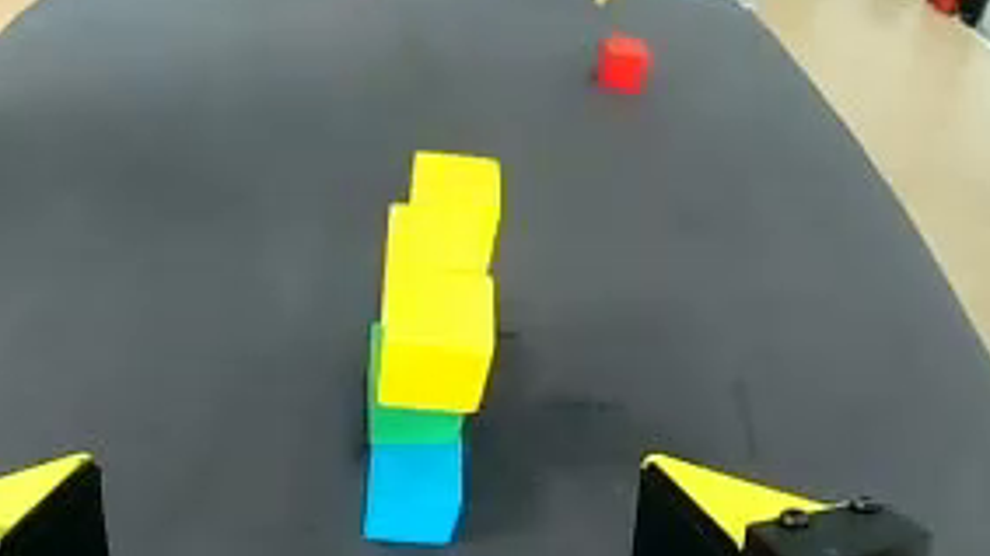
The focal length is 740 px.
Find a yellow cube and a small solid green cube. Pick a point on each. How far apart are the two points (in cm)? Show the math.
Yellow cube: pixel (439, 312), depth ≈ 20.6 cm
Small solid green cube: pixel (386, 424), depth ≈ 23.3 cm
Gap across the image ≈ 4.4 cm
Depth gap = 23.3 - 20.6 = 2.7 cm
Distance = √(gap across the image² + depth gap²) = √(4.4² + 2.7²) = 5.2 cm
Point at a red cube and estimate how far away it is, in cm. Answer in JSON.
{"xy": [627, 57], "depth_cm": 49.3}
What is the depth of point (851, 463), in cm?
26.4
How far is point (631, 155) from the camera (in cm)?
44.5
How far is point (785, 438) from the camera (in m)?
0.277
